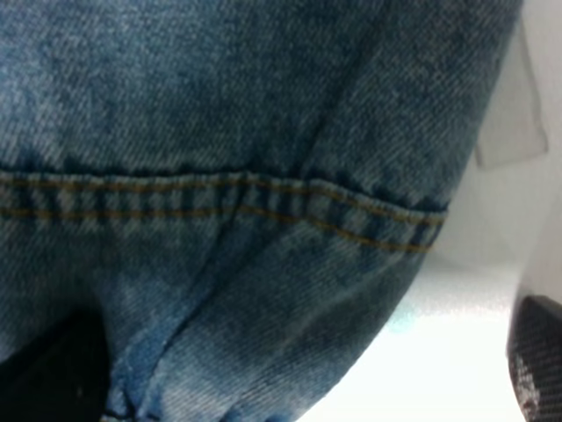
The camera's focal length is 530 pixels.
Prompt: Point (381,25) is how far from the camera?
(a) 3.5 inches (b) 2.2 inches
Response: a

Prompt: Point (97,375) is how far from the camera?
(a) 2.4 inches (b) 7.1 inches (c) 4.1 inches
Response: c

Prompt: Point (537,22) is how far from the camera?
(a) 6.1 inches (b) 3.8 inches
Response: b

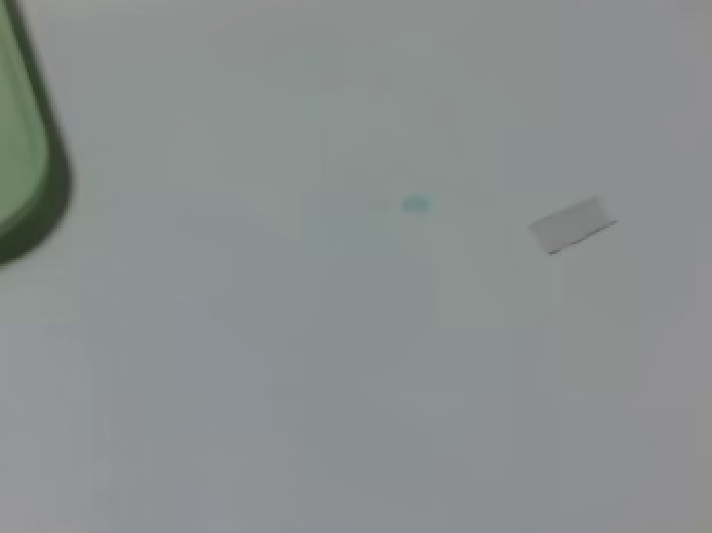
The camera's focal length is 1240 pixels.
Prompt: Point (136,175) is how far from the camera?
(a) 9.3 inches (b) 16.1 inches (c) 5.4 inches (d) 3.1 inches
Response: b

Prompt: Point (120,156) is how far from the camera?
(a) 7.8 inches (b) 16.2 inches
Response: b

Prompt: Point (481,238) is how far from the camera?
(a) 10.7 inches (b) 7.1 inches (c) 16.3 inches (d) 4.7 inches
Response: c

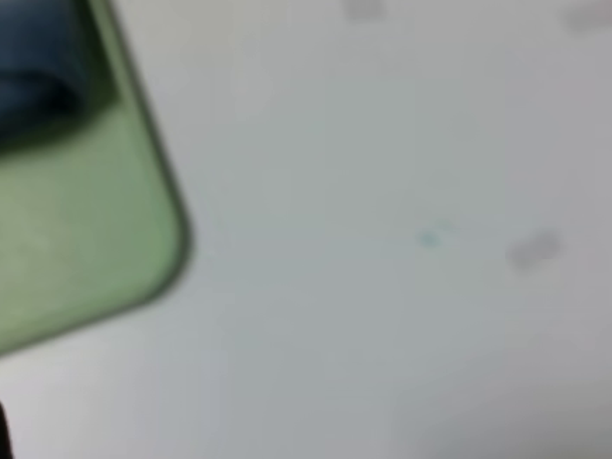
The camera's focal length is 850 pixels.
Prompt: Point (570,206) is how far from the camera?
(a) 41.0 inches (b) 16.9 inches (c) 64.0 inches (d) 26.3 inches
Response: b

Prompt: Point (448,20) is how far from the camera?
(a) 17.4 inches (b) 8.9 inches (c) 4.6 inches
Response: a

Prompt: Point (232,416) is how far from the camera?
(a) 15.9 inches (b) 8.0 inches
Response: a

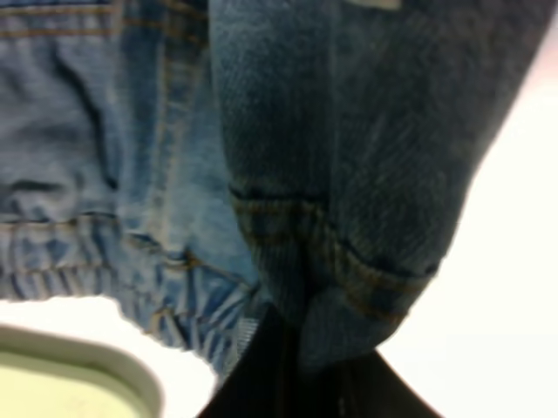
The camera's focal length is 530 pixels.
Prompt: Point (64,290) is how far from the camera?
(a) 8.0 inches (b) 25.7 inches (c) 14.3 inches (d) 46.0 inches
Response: a

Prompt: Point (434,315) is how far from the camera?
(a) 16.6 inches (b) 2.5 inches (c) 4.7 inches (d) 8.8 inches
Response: d

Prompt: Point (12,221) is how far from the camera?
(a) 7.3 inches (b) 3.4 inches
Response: a

